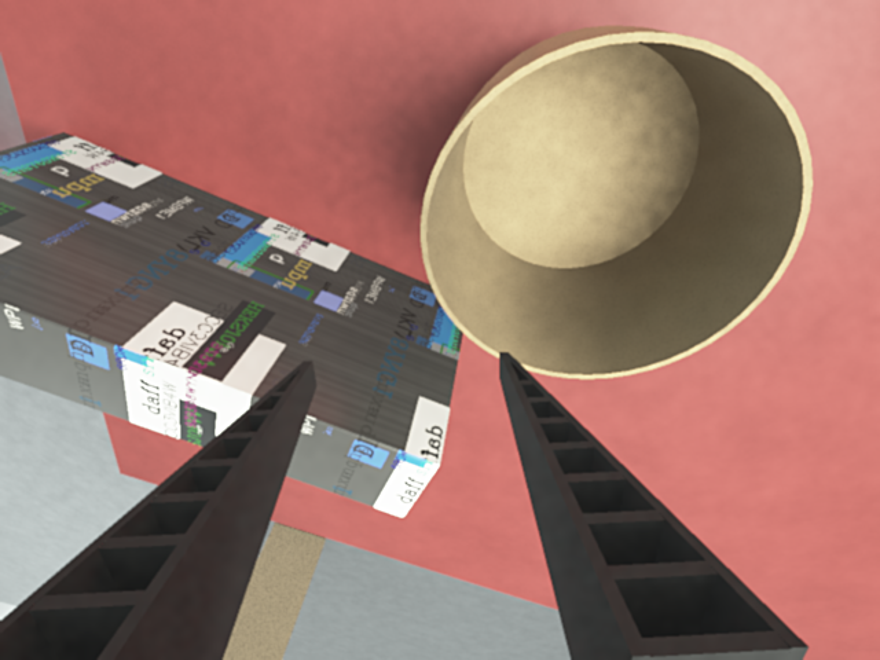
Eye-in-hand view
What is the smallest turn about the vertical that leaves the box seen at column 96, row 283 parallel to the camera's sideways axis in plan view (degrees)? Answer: approximately 21 deg
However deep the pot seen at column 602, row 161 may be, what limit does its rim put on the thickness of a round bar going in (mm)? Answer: approximately 120 millimetres
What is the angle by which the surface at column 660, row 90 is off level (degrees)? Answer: approximately 0 deg
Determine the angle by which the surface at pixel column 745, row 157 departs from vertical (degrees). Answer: approximately 2 deg
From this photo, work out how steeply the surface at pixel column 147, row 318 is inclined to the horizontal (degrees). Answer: approximately 90 deg
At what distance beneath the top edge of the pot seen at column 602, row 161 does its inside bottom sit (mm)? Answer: approximately 86 millimetres
